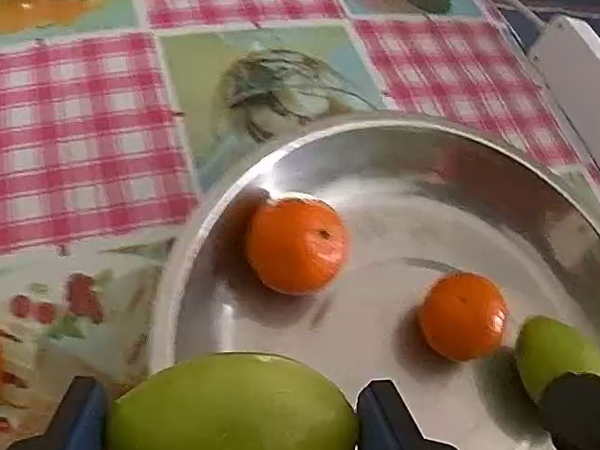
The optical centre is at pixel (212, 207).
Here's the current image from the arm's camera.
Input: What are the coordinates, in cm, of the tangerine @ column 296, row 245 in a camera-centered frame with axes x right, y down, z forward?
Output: (2.6, 0.3, 20.8)
